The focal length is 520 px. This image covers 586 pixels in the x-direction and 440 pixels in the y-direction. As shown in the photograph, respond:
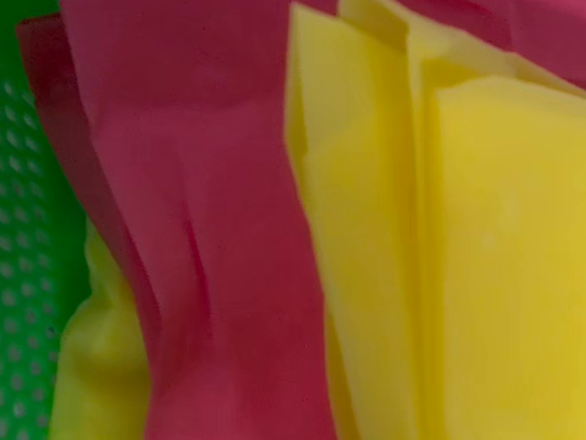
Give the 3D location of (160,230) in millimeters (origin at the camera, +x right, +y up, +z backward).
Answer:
(-29, -4, -138)

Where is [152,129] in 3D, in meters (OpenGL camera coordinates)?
(-0.030, 0.018, -0.142)

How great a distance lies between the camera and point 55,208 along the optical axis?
0.19 m

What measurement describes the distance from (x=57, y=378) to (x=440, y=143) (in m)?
0.14

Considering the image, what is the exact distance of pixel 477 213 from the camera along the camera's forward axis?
8.3cm

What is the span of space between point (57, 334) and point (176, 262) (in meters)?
0.06

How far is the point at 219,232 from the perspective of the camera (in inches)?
5.55

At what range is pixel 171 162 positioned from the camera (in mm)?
142

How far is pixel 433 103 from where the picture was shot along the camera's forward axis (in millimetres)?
80

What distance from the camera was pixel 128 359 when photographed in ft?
0.55

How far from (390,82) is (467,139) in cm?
1.5

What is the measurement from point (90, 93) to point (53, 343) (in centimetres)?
7.5

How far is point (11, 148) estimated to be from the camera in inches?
6.97

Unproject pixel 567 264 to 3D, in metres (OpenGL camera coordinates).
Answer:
(0.052, -0.007, -0.091)

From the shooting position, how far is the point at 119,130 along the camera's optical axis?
14.0cm

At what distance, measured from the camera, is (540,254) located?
0.289 ft
